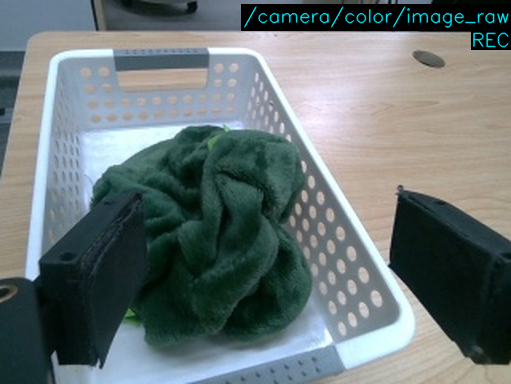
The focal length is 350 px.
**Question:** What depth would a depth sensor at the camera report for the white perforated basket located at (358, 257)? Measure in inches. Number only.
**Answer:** 7.8

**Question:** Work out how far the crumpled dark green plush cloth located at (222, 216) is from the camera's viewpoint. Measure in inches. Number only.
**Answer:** 7.6

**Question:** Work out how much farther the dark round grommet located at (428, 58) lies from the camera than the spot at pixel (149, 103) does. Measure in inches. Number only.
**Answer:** 8.8

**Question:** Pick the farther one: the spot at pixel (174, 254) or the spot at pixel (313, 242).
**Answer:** spot at pixel (313, 242)

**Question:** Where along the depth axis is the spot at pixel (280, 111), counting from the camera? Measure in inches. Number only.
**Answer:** 10.6

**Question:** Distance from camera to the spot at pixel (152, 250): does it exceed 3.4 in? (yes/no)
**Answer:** Yes

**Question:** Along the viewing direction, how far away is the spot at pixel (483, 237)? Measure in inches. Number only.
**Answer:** 2.9

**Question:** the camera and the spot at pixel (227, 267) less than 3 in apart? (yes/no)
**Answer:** No

